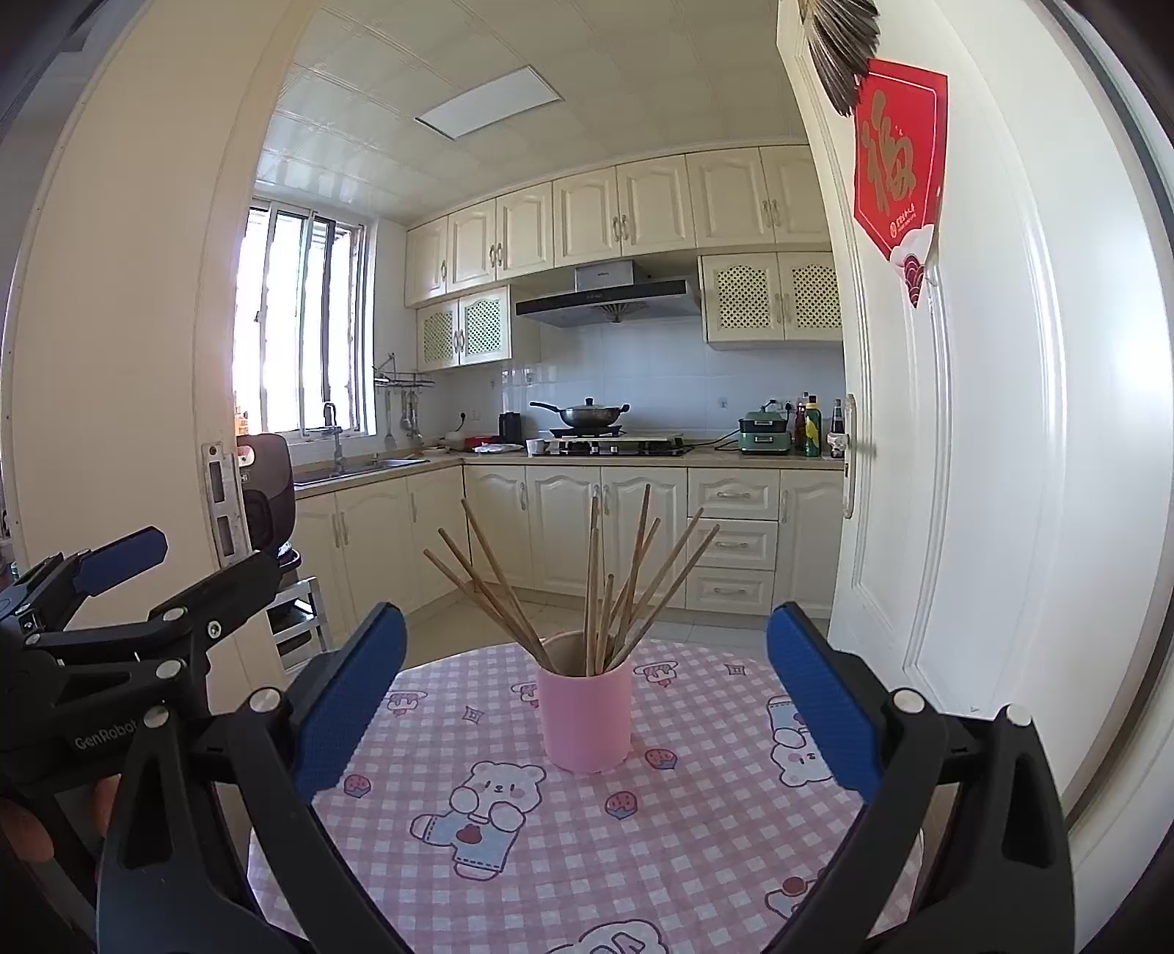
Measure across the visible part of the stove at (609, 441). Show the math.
True size: about 67.3 cm
Opposite edges: (550, 441), (684, 441)
Apparent size = 684 - 550 = 134 px
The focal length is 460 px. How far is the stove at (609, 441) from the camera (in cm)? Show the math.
Depth = focal length * true size / apparent size = 460 * 67.3 / 134 = 231.0 cm
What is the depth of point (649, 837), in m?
0.255
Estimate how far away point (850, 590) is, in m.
0.779
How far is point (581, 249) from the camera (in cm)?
208.3
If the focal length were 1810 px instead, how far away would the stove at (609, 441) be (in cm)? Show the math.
Depth = focal length * true size / apparent size = 1810 * 67.3 / 134 = 909.1 cm
